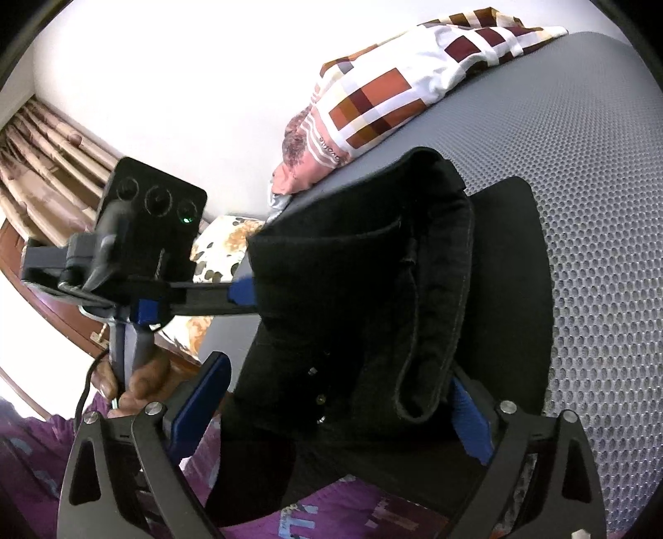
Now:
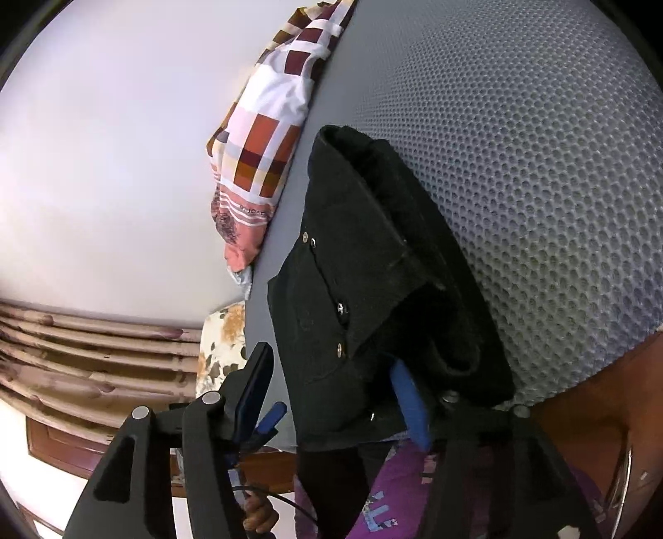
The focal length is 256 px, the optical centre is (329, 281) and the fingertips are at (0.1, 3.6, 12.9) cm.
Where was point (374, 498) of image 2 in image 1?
[304, 508]
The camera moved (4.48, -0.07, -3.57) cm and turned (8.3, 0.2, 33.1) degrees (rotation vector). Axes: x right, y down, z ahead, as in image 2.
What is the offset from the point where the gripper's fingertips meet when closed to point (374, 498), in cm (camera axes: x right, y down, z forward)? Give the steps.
Same point in image 1: (304, 508)
Lens distortion: too large to triangulate
Depth ≈ 14.5 cm
Right of the camera ≈ 3.6 cm
Down from the camera ≈ 17.2 cm
Offset = (right, down, depth) − fingertips = (3.6, 17.2, 14.5) − (0.1, 3.6, 12.9) = (3.5, 13.6, 1.6) cm
Between the fingers? no
